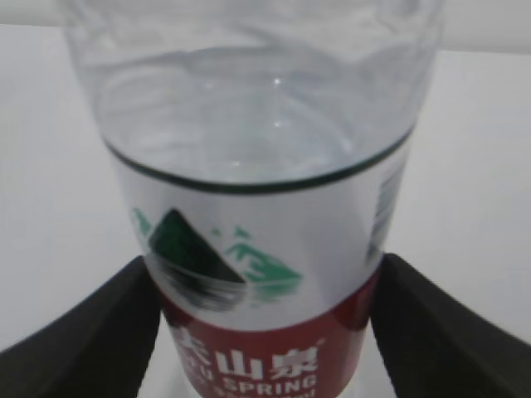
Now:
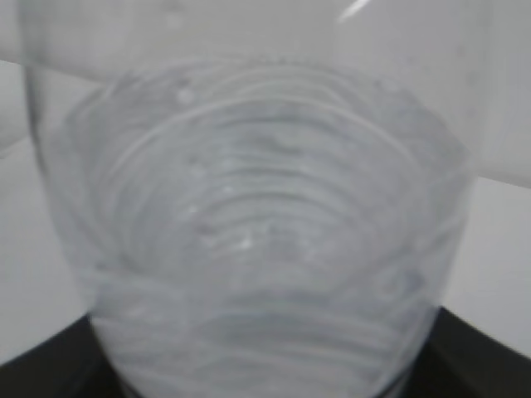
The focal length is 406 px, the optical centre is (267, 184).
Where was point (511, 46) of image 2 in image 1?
out of view
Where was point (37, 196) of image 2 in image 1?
out of view
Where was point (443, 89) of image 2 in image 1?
out of view
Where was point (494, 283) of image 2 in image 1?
[438, 113]
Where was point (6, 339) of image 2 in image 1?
out of view
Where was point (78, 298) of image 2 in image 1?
[21, 182]
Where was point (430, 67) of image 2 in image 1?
out of view
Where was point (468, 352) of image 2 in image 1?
on the gripper
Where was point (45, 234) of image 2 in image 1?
out of view
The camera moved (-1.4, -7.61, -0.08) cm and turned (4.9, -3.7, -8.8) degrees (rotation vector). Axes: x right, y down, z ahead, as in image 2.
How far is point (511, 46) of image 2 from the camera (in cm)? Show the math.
In image 1: out of view, so can't triangulate
Depth ≈ 34.7 cm
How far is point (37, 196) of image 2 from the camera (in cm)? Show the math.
In image 1: out of view, so can't triangulate
Depth ≈ 35.2 cm
